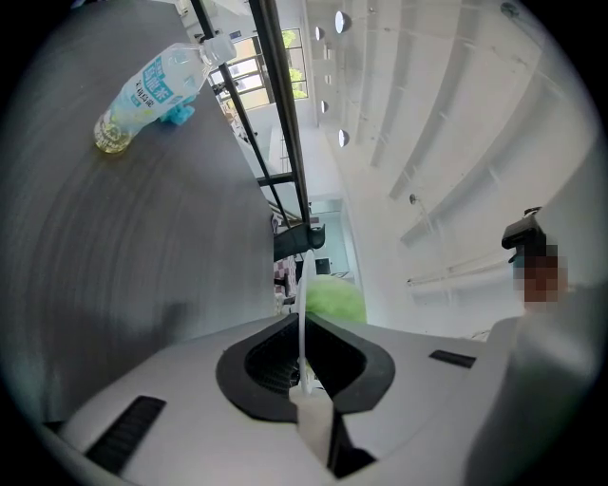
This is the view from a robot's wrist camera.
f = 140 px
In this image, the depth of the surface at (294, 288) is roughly 152.7 centimeters.
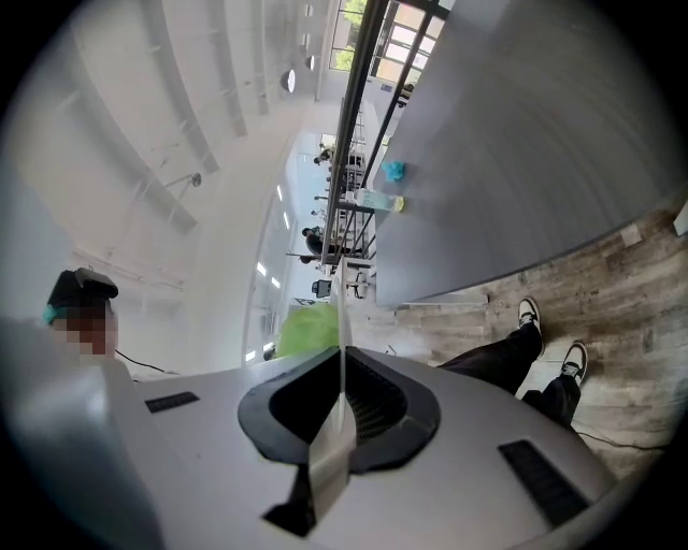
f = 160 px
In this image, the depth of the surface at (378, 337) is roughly 229.9 centimeters.
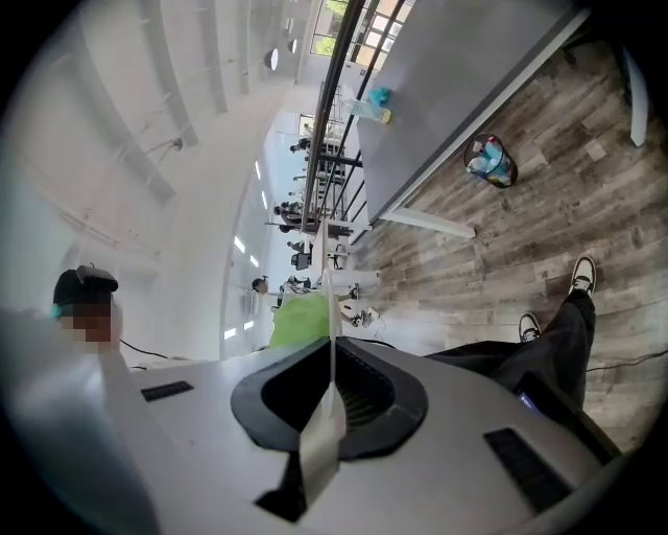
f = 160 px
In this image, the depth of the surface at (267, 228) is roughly 427.6 centimeters.
